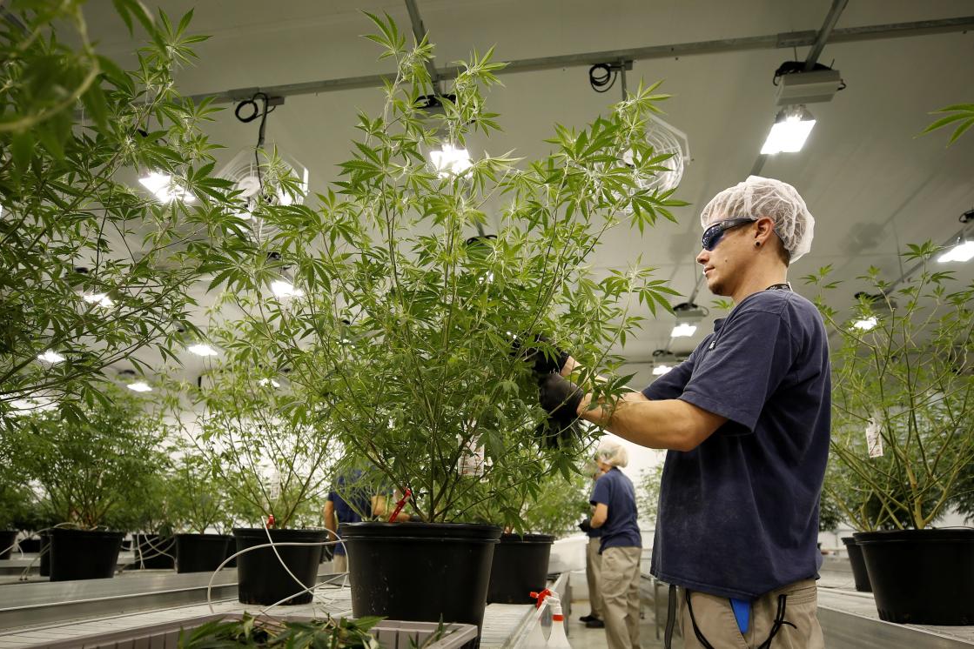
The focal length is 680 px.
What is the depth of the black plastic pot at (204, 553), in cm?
393.4
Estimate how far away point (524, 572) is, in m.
2.928
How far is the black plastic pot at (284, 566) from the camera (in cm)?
241.6
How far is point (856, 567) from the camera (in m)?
3.830
